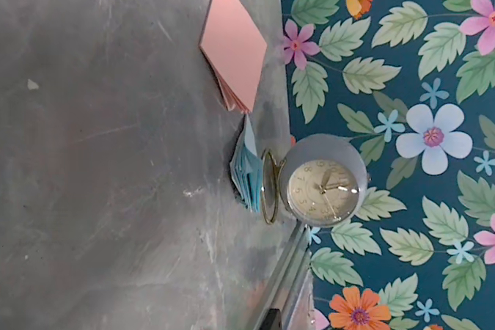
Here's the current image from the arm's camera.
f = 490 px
Operator: Would moving the small round clock at (322, 173) left or right bring it to the horizontal centre of the image?
Robot: left
Operator: Can you tell me if the small round clock at (322, 173) is narrow enough for a gripper that opens to 4cm?
Robot: no
